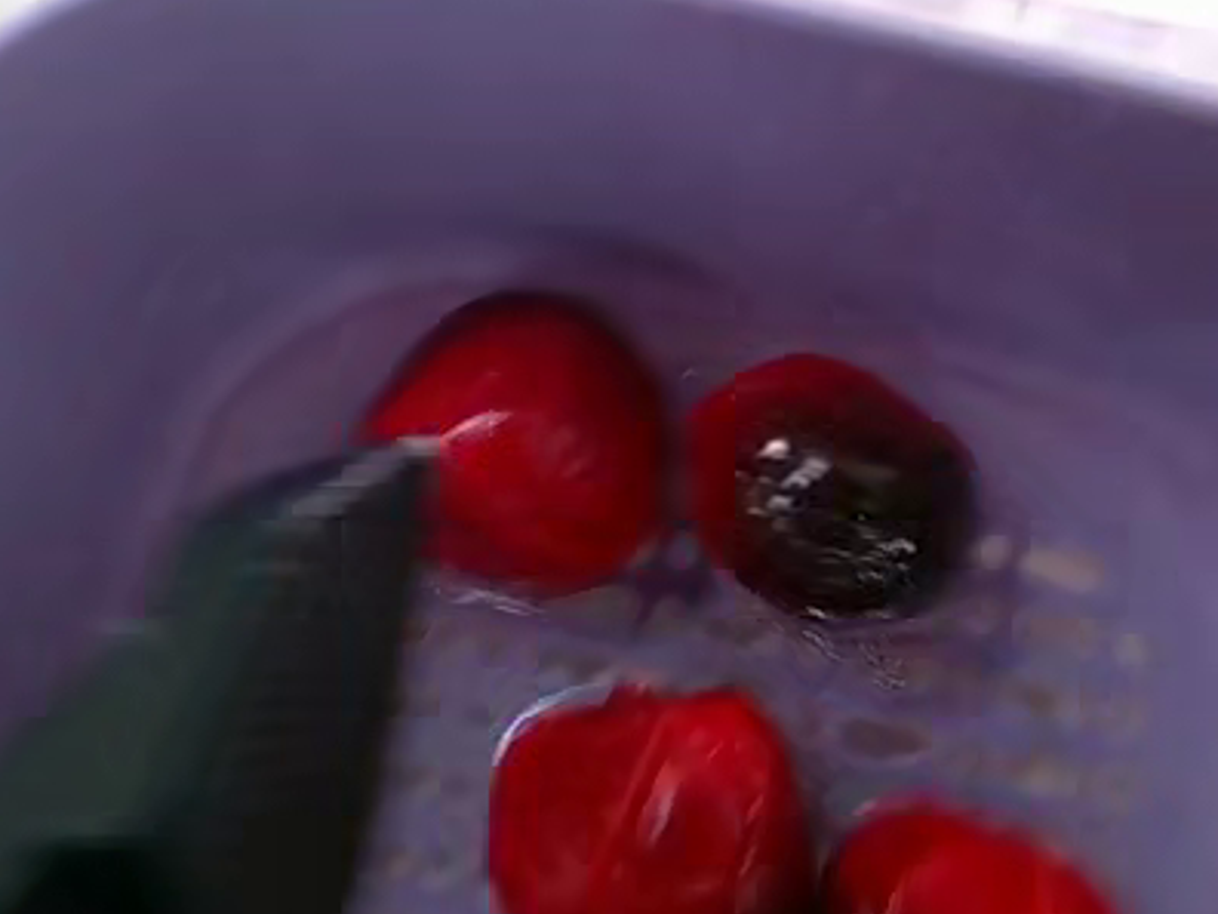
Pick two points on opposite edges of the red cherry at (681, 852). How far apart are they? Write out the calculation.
Actual span ≈ 3.3 cm
Edges: (487, 852), (810, 852)
Span in the image = 810 − 487 = 323 px
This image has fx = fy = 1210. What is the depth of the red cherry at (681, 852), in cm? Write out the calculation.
Depth = focal length × actual span ÷ span in the image = 1210 × 3.3 ÷ 323 = 12.4 cm
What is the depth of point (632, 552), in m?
0.137
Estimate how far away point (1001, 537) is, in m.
0.142
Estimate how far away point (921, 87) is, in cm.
9.5
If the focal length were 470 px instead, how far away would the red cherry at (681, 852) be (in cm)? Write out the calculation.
Depth = focal length × actual span ÷ span in the image = 470 × 3.3 ÷ 323 = 4.8 cm
